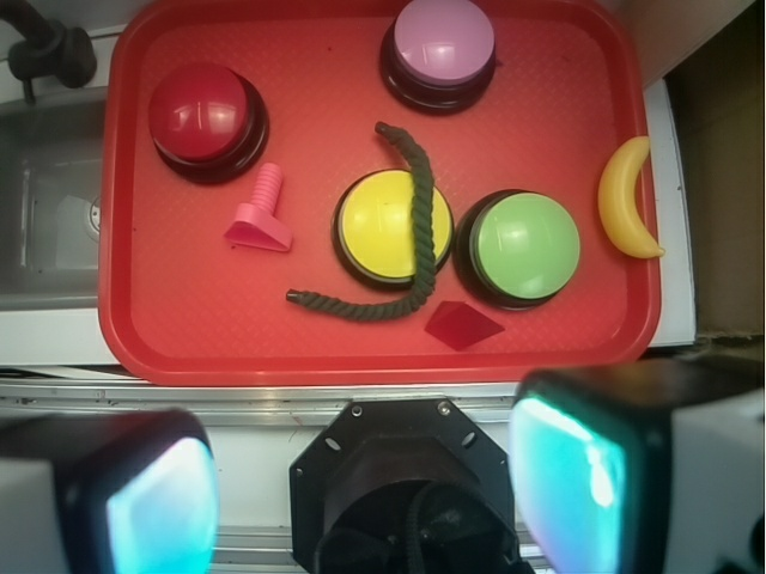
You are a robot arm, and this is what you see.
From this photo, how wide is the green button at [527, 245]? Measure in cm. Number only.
7.3
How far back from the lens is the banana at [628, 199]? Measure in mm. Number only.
286
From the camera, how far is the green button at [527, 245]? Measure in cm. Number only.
26.1
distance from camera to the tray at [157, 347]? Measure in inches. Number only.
11.2
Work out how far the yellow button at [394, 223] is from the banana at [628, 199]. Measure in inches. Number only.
7.3
